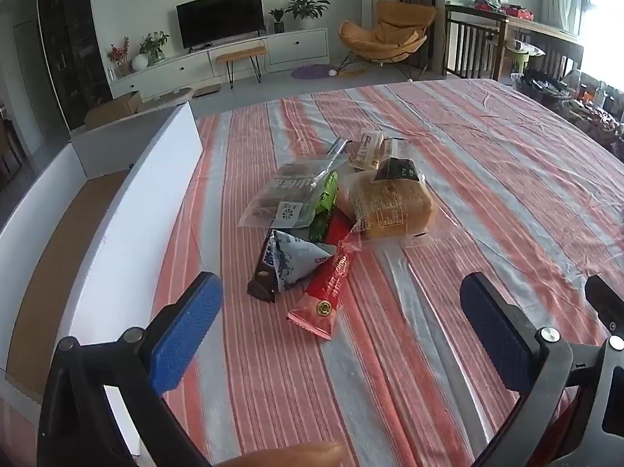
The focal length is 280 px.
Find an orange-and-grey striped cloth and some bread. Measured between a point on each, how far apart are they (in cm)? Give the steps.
Orange-and-grey striped cloth: at (405, 385), depth ≈ 17.6 cm
Bread: at (393, 207), depth ≈ 25.5 cm
Offset in the image plane ≈ 13.5 cm
Depth offset = 25.5 - 17.6 = 7.9 cm
Total distance = sqrt(offset in the image plane^2 + depth offset^2) = sqrt(13.5^2 + 7.9^2) = 15.6 cm
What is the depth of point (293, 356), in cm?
20.0
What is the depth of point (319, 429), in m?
0.152
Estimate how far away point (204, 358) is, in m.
0.194
